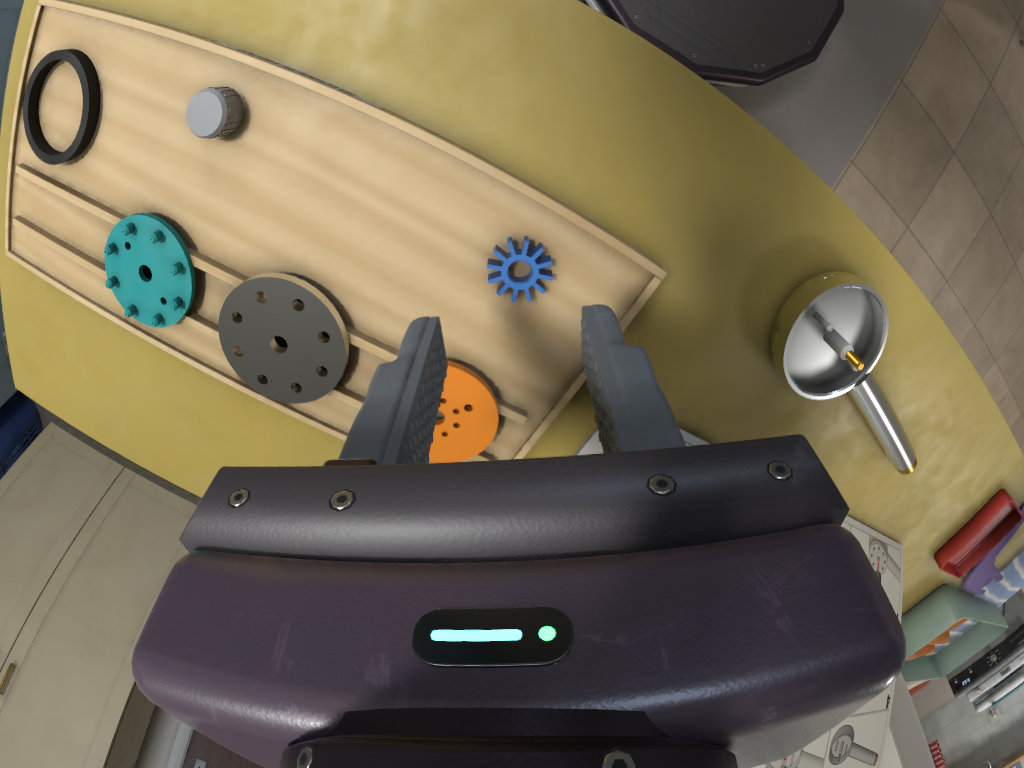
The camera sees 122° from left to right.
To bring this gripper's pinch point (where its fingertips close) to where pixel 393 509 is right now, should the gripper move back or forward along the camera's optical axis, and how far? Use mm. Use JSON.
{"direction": "back", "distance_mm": 92}

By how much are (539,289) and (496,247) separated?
0.029 m

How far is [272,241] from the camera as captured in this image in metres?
0.224

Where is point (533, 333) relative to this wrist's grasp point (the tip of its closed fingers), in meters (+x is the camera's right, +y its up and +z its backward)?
(0.011, 0.011, -0.092)

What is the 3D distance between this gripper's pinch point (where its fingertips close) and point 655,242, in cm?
11.6

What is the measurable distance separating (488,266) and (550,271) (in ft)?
0.103

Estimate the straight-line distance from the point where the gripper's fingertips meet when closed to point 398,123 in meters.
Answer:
0.116

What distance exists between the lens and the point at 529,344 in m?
0.259

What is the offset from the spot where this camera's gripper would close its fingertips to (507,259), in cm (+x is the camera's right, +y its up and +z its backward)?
(-0.2, 4.3, -6.0)

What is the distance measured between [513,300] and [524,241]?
31 millimetres

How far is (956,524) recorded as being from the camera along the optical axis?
0.390 m

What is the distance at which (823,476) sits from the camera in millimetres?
67

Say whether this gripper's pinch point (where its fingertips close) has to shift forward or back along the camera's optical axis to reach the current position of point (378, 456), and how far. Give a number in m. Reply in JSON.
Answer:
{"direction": "back", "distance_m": 0.063}

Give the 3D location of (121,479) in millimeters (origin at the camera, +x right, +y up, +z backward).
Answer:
(-1530, -374, -1432)

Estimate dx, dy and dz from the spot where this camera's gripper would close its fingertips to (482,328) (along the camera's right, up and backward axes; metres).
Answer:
(-0.016, 0.013, -0.090)

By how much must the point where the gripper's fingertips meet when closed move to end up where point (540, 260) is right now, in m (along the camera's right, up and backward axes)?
(0.014, 0.043, -0.065)

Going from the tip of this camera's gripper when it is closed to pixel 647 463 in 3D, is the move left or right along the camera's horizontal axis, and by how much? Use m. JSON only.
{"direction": "right", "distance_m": 0.022}

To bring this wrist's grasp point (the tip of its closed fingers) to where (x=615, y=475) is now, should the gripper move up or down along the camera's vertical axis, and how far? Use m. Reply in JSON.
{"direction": "down", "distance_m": 0.031}

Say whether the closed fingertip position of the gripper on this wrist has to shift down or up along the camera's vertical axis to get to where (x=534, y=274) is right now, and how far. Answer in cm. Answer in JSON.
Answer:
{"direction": "up", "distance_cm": 3.6}

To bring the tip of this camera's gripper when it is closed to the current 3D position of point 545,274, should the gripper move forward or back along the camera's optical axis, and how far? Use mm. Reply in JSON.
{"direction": "forward", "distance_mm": 65}
